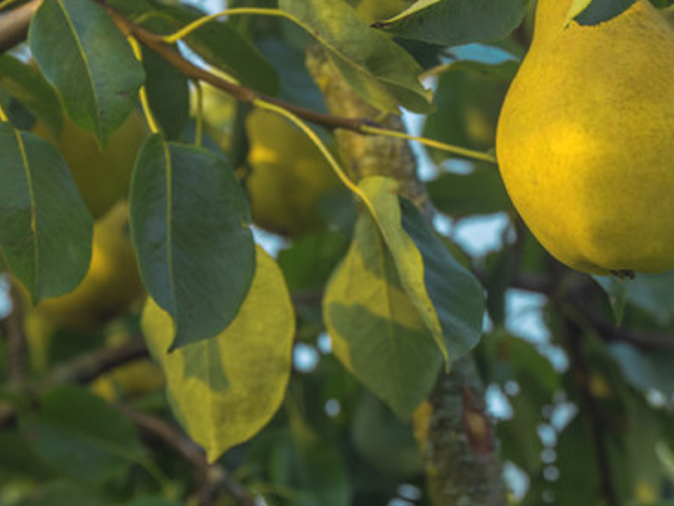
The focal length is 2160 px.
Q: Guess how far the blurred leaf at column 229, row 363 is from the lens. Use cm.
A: It's roughly 81.8 centimeters from the lens.
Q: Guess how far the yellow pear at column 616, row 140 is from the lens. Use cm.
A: It's roughly 67.6 centimeters from the lens.
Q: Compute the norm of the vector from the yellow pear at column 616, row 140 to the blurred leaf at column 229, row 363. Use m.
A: About 0.211 meters.
